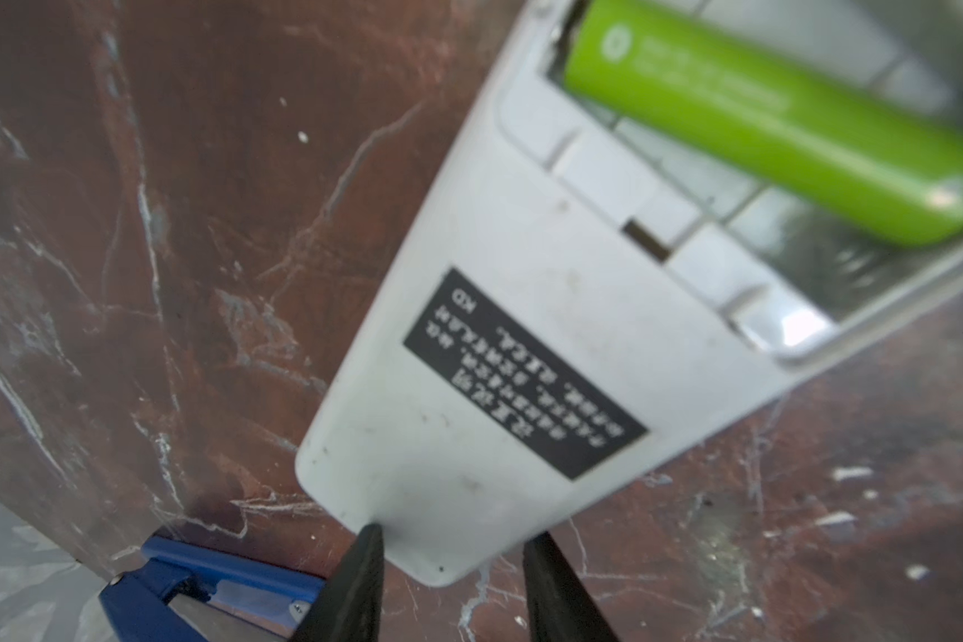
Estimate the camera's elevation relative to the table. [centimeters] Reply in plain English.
It's 6.6 cm up.
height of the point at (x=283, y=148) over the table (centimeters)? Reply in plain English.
It's 0.0 cm up.
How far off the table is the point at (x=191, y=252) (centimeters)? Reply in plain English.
It's 0.0 cm up.
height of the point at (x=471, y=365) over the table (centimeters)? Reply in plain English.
Its height is 1.9 cm.
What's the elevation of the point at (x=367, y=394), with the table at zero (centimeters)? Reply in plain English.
Its height is 1.9 cm.
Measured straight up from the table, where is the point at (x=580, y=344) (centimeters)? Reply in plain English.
Its height is 1.8 cm.
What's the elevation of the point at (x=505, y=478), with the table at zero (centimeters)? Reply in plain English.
It's 1.9 cm up.
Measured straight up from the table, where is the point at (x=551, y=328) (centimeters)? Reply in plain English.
It's 1.8 cm up.
